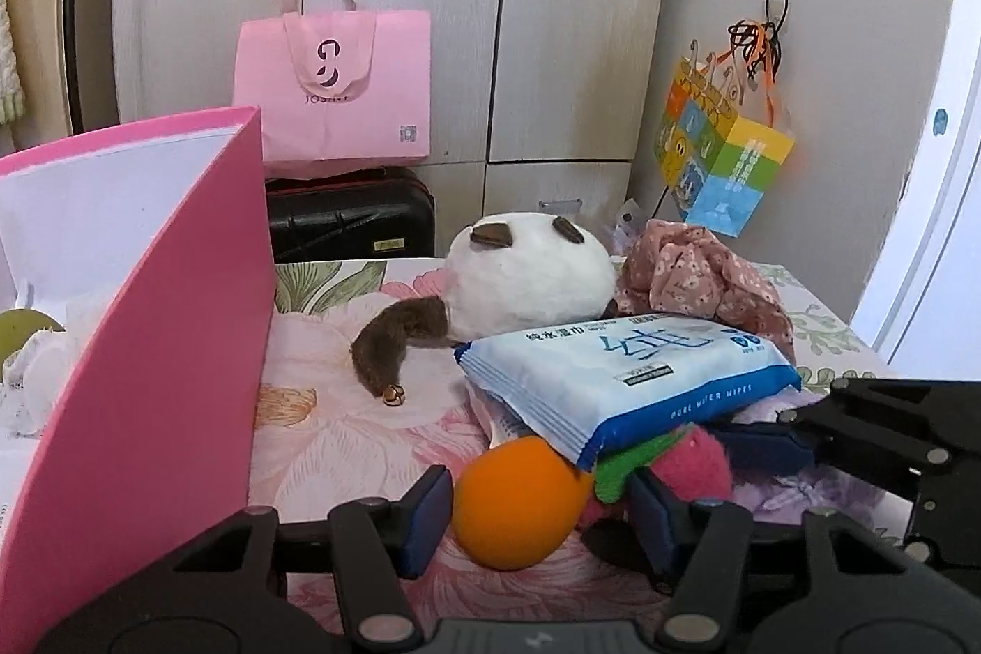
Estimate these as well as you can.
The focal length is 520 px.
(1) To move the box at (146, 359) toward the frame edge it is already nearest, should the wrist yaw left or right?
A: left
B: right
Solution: B
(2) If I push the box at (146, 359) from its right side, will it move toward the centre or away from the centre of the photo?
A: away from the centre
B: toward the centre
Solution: A
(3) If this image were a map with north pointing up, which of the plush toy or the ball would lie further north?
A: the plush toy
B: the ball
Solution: A
